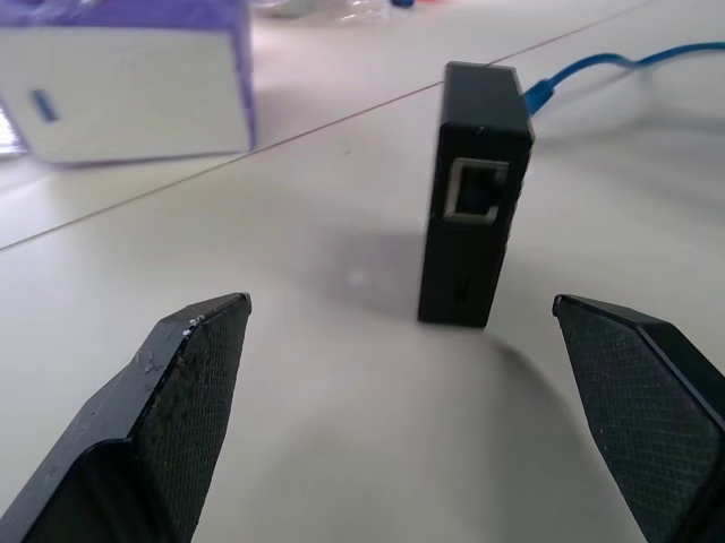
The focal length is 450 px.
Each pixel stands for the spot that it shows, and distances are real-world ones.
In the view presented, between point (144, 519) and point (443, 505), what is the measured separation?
0.055 meters

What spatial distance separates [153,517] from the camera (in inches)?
2.41

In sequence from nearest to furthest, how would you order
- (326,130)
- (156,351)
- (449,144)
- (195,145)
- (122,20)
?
(156,351)
(449,144)
(122,20)
(195,145)
(326,130)

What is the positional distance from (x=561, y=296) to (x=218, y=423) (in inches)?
3.11

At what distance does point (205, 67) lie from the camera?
169mm

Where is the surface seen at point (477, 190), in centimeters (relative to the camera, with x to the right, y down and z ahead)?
(2.7, -2.0, 10.2)

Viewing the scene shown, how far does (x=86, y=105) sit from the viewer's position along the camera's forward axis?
17.1 centimetres

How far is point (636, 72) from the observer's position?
0.264 metres

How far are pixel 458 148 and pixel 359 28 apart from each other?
0.960 ft

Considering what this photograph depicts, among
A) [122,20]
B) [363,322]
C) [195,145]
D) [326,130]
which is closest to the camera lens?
[363,322]

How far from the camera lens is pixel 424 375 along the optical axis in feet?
0.377

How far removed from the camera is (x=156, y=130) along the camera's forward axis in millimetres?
181

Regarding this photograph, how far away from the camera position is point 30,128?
0.174 meters

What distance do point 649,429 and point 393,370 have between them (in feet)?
0.196

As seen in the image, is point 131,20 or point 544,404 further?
point 131,20

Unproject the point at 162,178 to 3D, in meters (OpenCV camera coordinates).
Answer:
(-0.086, -0.043, 0.194)

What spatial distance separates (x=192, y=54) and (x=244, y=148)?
42mm

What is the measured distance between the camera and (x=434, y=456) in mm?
96

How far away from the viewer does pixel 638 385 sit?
0.072 m

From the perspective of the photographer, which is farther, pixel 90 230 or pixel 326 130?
pixel 326 130

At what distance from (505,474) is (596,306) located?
39 millimetres

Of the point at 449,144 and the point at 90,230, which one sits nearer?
the point at 449,144

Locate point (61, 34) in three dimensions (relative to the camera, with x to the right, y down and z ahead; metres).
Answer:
(-0.103, -0.084, 0.152)
